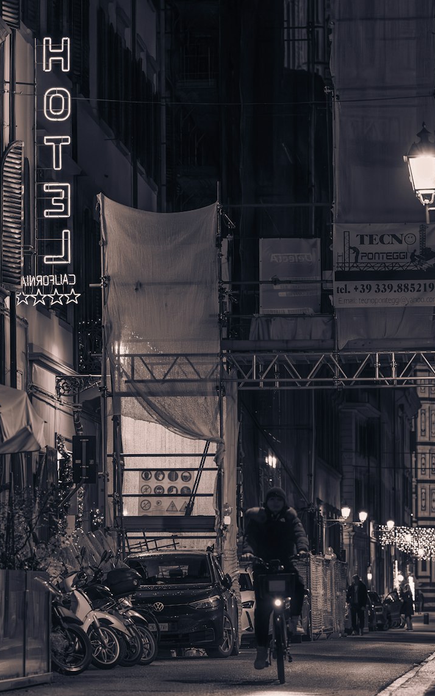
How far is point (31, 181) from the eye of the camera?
29.0 metres

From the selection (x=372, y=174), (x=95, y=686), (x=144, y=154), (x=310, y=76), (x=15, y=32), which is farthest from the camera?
(x=310, y=76)

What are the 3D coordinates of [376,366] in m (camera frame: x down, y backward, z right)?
(0.37, -34.15, 3.24)

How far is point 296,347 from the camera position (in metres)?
34.7

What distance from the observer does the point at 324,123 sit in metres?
61.1

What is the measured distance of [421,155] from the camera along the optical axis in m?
17.8

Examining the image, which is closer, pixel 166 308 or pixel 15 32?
pixel 15 32

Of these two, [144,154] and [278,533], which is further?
[144,154]

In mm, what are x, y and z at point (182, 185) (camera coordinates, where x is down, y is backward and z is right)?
(-5115, -53016, -1093)

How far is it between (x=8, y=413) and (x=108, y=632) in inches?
156

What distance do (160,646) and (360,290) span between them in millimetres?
11675

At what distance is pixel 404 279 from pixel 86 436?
6799mm

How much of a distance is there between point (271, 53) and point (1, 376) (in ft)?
109

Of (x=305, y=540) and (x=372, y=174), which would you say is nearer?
(x=305, y=540)

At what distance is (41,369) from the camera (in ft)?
98.8

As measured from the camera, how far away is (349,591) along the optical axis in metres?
44.4

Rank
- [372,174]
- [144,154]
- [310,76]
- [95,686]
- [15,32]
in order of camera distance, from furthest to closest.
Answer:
[310,76]
[144,154]
[372,174]
[15,32]
[95,686]

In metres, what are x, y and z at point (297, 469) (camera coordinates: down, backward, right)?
(4.41, -60.64, 2.89)

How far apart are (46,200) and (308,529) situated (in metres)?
33.5

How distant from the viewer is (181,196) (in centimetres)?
5153

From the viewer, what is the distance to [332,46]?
113 feet

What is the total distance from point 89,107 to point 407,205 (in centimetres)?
677

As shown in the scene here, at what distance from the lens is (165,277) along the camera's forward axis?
35300mm
